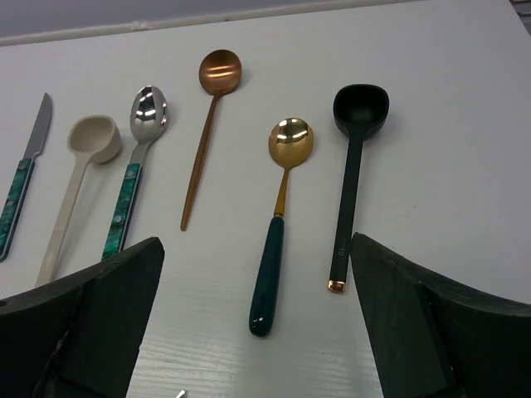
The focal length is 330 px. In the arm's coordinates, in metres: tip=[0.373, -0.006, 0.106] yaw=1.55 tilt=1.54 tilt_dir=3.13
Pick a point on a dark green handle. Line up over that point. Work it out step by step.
Dark green handle: at (266, 288)
Going straight down, the gripper lands at: (279, 308)
Offset right in the picture ≈ -0.007 m
Offset up in the picture ≈ 0.011 m
Picture right, in the arm's axes = (cos(yaw), sin(yaw)) = (cos(1.55), sin(1.55)) = (0.021, 1.000)
Picture up, in the arm's axes = (-sin(yaw), cos(yaw)) = (-1.000, 0.021)
Move = offset right × picture right + offset up × picture up = -0.007 × (0.021, 1.000) + 0.011 × (-1.000, 0.021) = (-0.011, -0.007) m
Goal = tip + move = (0.373, -0.006) + (-0.011, -0.007) = (0.362, -0.013) m
Distance to move = √((-0.011)² + (-0.007)²) = 0.013 m
Lined up before the move (within 0.02 m)? 0.013 < 0.02, so yes
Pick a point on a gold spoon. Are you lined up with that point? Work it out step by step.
Gold spoon: at (292, 136)
Going straight down, the gripper lands at: (279, 308)
Offset right in the picture ≈ 0.017 m
Offset up in the picture ≈ 0.141 m
Picture right, in the arm's axes = (cos(yaw), sin(yaw)) = (cos(1.55), sin(1.55)) = (0.021, 1.000)
Picture up, in the arm's axes = (-sin(yaw), cos(yaw)) = (-1.000, 0.021)
Move = offset right × picture right + offset up × picture up = 0.017 × (0.021, 1.000) + 0.141 × (-1.000, 0.021) = (-0.141, 0.020) m
Goal = tip + move = (0.373, -0.006) + (-0.141, 0.020) = (0.232, 0.014) m
Distance to move = √((-0.141)² + 0.020²) = 0.142 m
Lined up (within 0.02 m)? 0.142 ≥ 0.02, so no
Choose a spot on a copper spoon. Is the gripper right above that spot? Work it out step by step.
Copper spoon: at (220, 70)
Going straight down, the gripper lands at: (279, 308)
Offset right in the picture ≈ -0.054 m
Offset up in the picture ≈ 0.251 m
Picture right, in the arm's axes = (cos(yaw), sin(yaw)) = (cos(1.55), sin(1.55)) = (0.021, 1.000)
Picture up, in the arm's axes = (-sin(yaw), cos(yaw)) = (-1.000, 0.021)
Move = offset right × picture right + offset up × picture up = -0.054 × (0.021, 1.000) + 0.251 × (-1.000, 0.021) = (-0.252, -0.049) m
Goal = tip + move = (0.373, -0.006) + (-0.252, -0.049) = (0.121, -0.055) m
Distance to move = √((-0.252)² + (-0.049)²) = 0.257 m
Lined up (within 0.02 m)? 0.257 ≥ 0.02, so no
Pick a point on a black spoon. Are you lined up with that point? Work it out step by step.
Black spoon: at (360, 104)
Going straight down, the gripper lands at: (279, 308)
Offset right in the picture ≈ 0.079 m
Offset up in the picture ≈ 0.171 m
Picture right, in the arm's axes = (cos(yaw), sin(yaw)) = (cos(1.55), sin(1.55)) = (0.021, 1.000)
Picture up, in the arm's axes = (-sin(yaw), cos(yaw)) = (-1.000, 0.021)
Move = offset right × picture right + offset up × picture up = 0.079 × (0.021, 1.000) + 0.171 × (-1.000, 0.021) = (-0.169, 0.083) m
Goal = tip + move = (0.373, -0.006) + (-0.169, 0.083) = (0.204, 0.077) m
Distance to move = √((-0.169)² + 0.083²) = 0.188 m
Lined up (within 0.02 m)? 0.188 ≥ 0.02, so no
